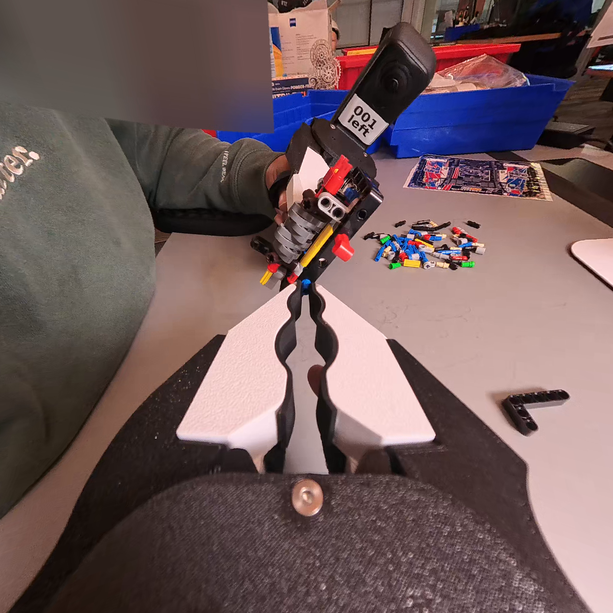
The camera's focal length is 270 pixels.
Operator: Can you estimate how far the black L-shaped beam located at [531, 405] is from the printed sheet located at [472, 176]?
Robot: Around 42.5 centimetres.
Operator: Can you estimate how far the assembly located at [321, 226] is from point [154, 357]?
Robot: Around 18.2 centimetres.
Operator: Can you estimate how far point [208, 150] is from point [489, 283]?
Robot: Around 36.2 centimetres.
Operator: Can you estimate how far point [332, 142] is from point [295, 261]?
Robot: Around 13.7 centimetres.
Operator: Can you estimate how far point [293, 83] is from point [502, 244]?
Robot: Around 92.2 centimetres.
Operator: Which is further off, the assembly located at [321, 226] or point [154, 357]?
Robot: Point [154, 357], I'd say.
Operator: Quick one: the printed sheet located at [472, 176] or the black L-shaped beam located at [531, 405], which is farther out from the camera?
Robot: The printed sheet is further.
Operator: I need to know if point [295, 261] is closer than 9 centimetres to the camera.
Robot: No.
